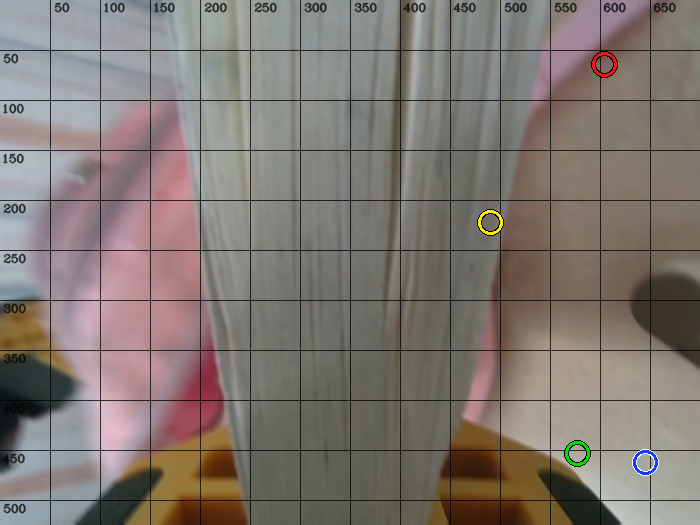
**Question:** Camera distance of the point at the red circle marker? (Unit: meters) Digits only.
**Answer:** 0.213

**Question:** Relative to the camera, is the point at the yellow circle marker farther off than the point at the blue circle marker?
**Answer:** No

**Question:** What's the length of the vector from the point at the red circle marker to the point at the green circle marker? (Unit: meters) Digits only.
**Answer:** 0.192

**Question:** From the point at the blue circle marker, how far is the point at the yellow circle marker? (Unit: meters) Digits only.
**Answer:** 0.203

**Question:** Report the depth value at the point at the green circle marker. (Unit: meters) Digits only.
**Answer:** 0.220

